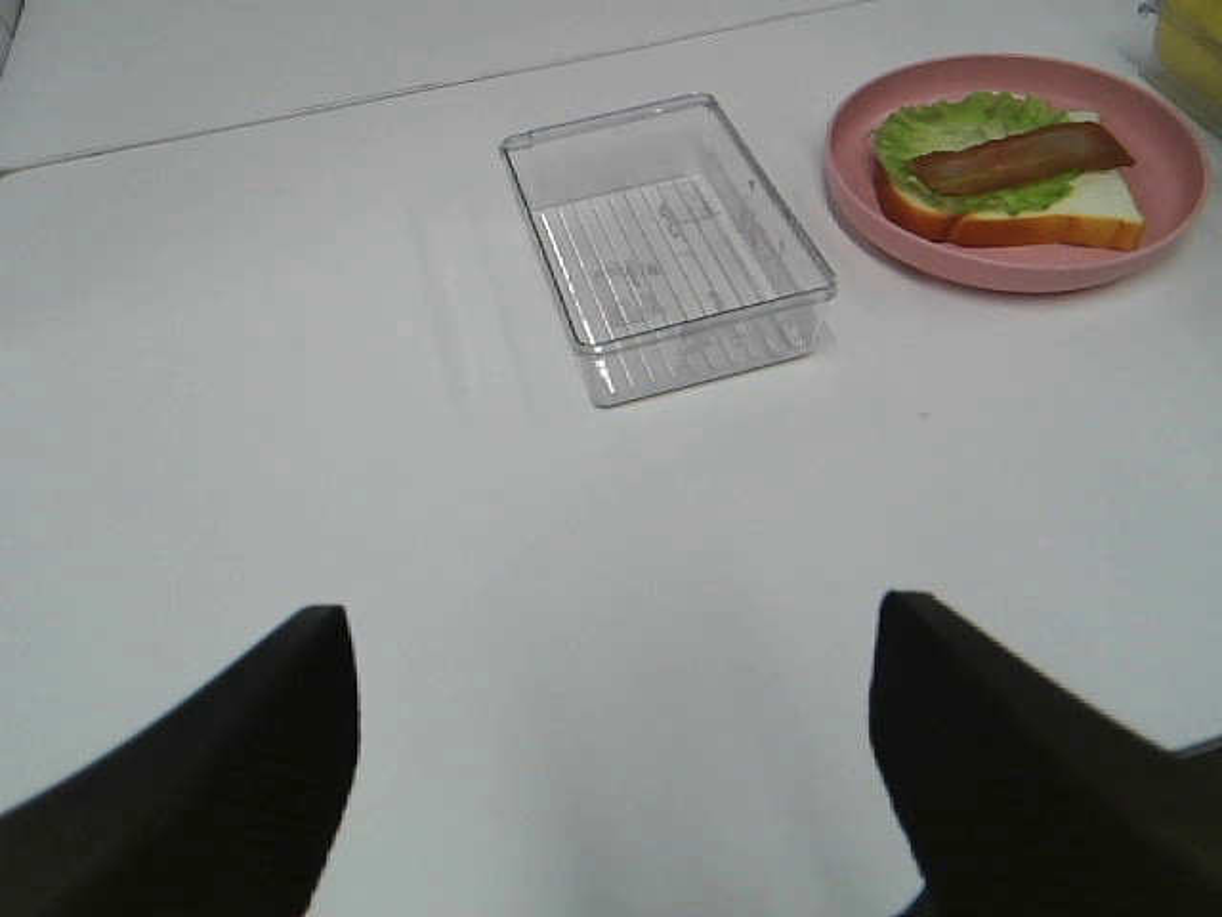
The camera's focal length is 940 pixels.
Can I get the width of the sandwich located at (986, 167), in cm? 13cm
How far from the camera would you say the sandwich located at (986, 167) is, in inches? 21in
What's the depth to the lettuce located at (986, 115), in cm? 58cm
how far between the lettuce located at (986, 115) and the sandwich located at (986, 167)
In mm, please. 62mm
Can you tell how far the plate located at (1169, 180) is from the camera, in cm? 54cm
